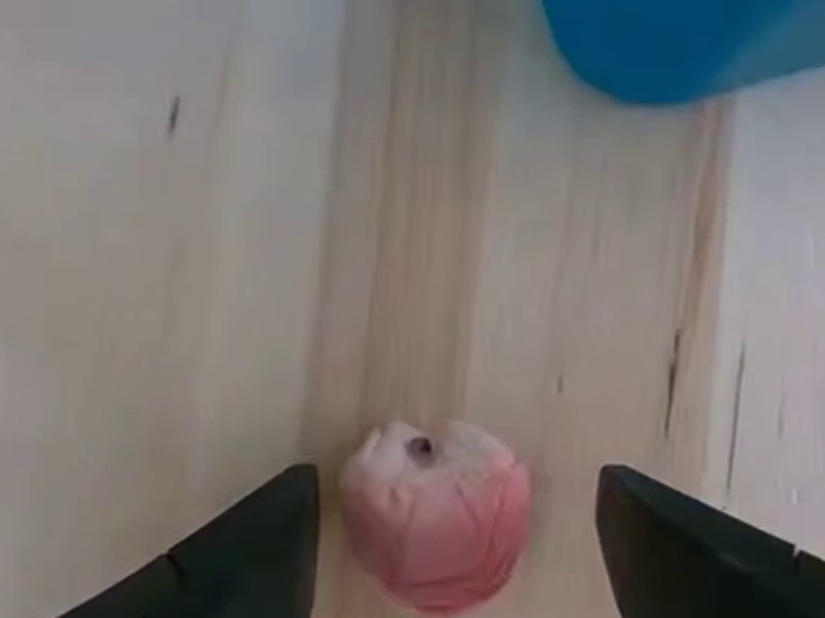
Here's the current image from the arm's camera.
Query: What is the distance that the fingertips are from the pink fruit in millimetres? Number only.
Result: 19
